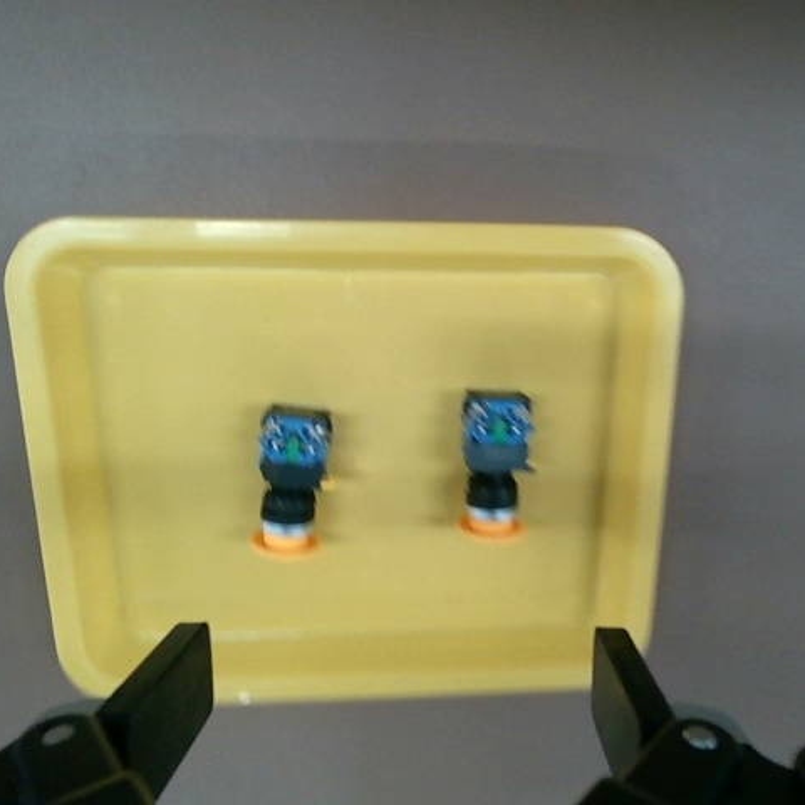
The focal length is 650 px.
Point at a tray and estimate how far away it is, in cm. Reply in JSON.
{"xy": [165, 436], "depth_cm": 35.7}
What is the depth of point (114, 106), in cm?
31.8
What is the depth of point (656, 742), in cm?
10.6
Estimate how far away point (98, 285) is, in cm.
33.6
